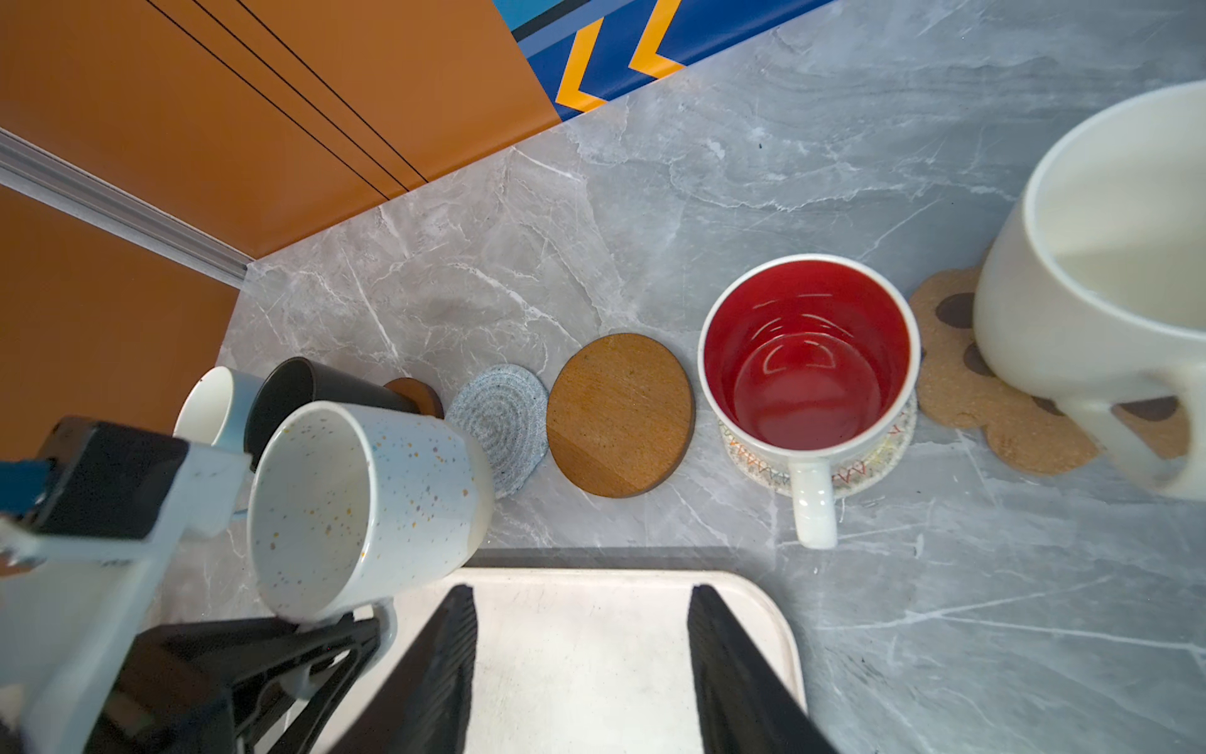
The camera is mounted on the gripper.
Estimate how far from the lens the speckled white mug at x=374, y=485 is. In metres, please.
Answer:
0.175
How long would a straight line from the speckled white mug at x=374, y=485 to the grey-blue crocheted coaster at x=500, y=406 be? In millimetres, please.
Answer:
172
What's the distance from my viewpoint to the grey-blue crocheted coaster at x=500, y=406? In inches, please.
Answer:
13.6
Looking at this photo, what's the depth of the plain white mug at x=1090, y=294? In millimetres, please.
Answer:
125
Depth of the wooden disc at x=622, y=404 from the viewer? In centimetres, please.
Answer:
29.2
